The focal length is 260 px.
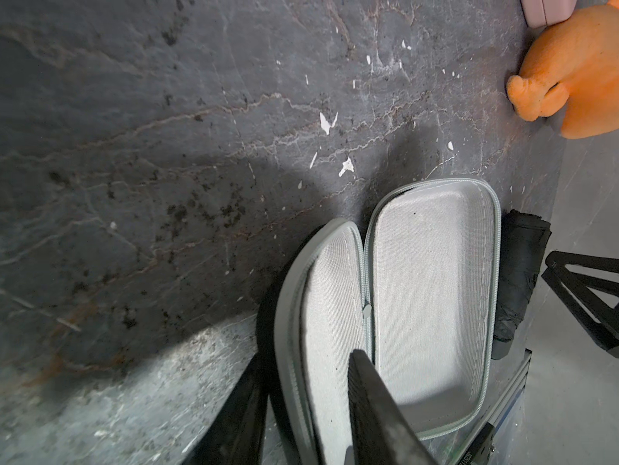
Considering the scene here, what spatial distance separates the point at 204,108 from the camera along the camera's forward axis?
3.53 inches

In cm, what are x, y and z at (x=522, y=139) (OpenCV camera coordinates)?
(24.3, -9.9, 29.3)

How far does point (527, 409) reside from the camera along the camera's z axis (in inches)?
22.54

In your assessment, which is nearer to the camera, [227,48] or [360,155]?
[227,48]

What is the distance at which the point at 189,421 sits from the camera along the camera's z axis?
0.11 metres

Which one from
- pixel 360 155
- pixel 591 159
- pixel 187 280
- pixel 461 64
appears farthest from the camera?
pixel 591 159

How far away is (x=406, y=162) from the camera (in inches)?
6.57

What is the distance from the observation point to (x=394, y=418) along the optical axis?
6.3 cm

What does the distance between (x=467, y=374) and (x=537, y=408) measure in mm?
582

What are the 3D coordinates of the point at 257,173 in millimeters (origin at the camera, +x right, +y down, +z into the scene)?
(-21, -23, 106)

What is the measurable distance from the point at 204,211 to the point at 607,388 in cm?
73.8

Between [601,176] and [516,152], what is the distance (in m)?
0.30

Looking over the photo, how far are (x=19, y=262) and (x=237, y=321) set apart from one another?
0.232 feet

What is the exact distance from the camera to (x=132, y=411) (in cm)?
9.6

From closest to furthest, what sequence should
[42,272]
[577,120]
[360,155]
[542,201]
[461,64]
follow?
[42,272] → [360,155] → [461,64] → [577,120] → [542,201]

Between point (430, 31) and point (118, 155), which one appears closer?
point (118, 155)

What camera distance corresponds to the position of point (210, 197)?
0.10 metres

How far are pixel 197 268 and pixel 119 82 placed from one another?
2.40 inches

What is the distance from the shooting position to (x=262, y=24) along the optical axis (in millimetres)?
96

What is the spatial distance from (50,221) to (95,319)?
0.03 m

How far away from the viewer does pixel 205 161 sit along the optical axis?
0.307 ft

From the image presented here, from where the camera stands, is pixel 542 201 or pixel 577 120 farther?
pixel 542 201

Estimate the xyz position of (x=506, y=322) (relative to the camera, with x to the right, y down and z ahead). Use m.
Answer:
(0.208, 0.088, 0.277)
